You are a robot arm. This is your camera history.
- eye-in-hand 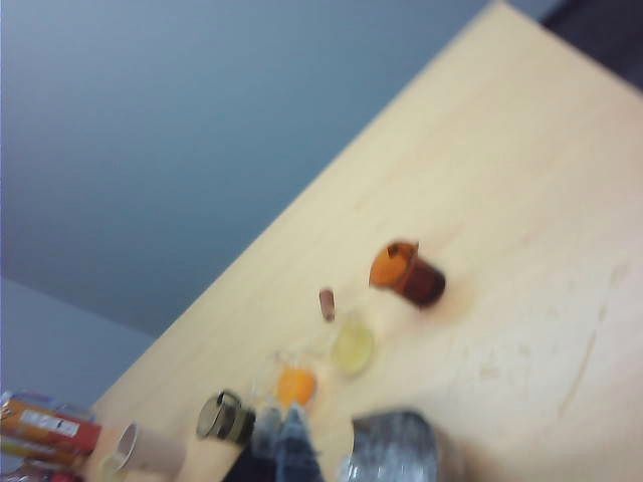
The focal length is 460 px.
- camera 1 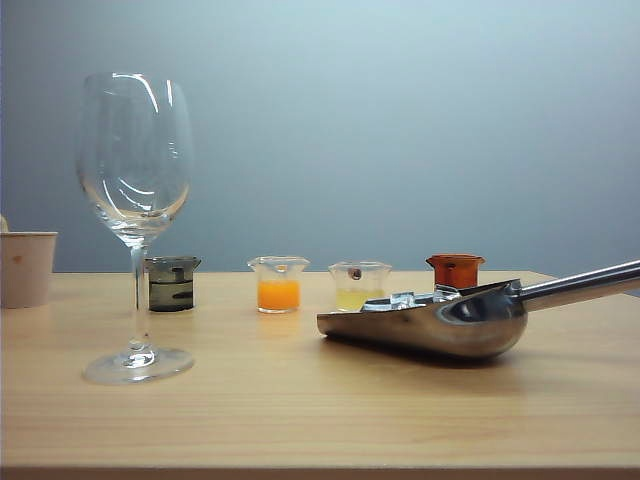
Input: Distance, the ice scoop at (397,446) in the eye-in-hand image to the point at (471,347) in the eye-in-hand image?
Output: 110 millimetres
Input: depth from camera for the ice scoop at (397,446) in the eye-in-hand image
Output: 390 millimetres
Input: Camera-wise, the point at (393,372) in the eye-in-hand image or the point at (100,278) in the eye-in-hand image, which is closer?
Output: the point at (393,372) in the eye-in-hand image
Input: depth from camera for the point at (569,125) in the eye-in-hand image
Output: 466 millimetres
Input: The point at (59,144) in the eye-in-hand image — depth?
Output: 1805 millimetres
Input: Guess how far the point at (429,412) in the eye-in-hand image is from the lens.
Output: 422 millimetres
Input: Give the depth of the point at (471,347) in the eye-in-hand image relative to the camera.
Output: 421 millimetres
